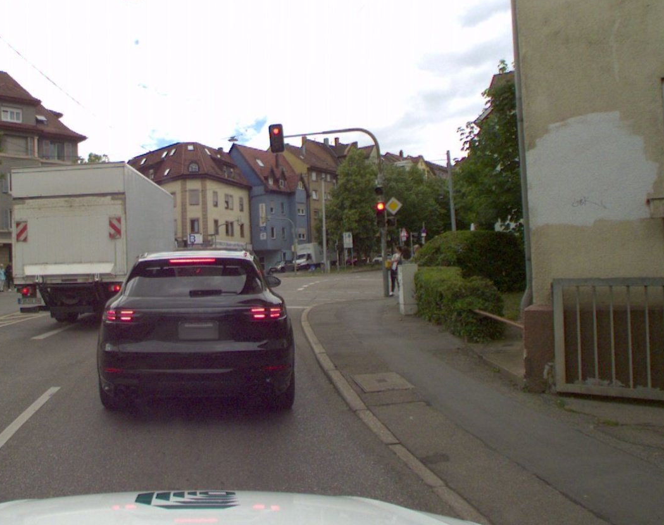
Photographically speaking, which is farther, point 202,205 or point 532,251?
point 202,205

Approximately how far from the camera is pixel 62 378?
23.9ft

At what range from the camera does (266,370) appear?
5.65m

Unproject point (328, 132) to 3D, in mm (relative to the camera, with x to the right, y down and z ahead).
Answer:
(-324, -4457, 21966)

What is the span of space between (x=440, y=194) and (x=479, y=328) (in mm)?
76370

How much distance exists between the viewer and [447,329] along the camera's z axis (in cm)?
1080

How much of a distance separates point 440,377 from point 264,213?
2259 inches

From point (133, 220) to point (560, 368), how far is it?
8924mm

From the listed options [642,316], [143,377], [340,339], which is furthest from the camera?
[340,339]

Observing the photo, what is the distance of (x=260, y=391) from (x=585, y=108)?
4.27 m

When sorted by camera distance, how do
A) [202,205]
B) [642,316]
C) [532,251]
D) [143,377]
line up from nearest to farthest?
[143,377] < [642,316] < [532,251] < [202,205]

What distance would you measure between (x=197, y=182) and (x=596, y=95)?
6370 cm

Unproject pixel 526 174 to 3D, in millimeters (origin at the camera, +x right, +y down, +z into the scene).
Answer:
(1849, -885, 6930)

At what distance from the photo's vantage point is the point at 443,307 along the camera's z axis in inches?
414

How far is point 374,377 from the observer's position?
7.47 m

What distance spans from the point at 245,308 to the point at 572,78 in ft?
13.2

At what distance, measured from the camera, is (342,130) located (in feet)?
71.0

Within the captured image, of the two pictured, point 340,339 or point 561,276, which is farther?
point 340,339

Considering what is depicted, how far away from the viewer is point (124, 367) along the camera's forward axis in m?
5.33

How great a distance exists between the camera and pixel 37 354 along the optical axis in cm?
916

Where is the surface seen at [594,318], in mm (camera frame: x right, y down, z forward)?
(2375, 529, 6738)

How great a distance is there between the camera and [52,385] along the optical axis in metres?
6.87

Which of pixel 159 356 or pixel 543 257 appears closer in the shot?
pixel 159 356
